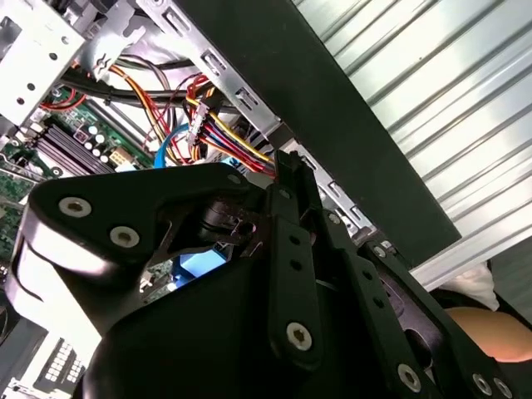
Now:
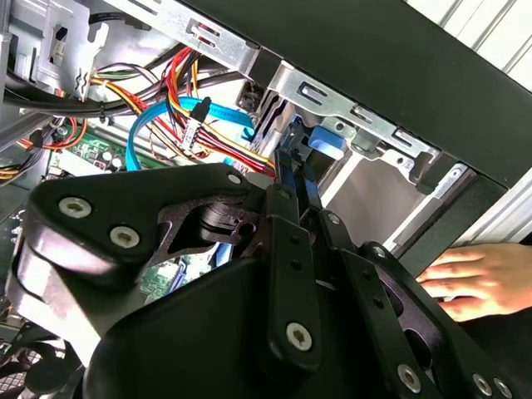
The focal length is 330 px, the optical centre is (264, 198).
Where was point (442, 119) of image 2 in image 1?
[386, 210]
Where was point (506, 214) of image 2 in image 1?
hidden
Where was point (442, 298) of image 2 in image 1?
hidden
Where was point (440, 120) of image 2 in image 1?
[385, 210]
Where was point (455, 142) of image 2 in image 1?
[390, 228]
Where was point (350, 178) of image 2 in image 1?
hidden
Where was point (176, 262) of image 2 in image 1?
hidden
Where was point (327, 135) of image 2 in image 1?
hidden
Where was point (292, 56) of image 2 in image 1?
[302, 137]
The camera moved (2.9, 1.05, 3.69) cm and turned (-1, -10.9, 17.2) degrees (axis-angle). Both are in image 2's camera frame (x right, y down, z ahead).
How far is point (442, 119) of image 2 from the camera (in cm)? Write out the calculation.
Match in image 1: (386, 210)
Lens distortion: small
Without the rotation = (386, 210) rotated by (1, 10.9, -17.2) degrees = (460, 155)
Parallax in y = 155 - 119 = 36 px
Pixels from centre = 155 - 198 = -43 px
Depth = (focal length · move down - pixels from centre · move ahead) / parallax = (330 · 1.05 - (-43) · 3.69) / 36 = (346.5 - (-158.67)) / 36 = 505.17 / 36 = 14.0 cm
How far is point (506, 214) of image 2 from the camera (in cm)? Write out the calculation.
Match in image 1: hidden, so can't triangulate
Depth by eye ≈ 37.6 cm
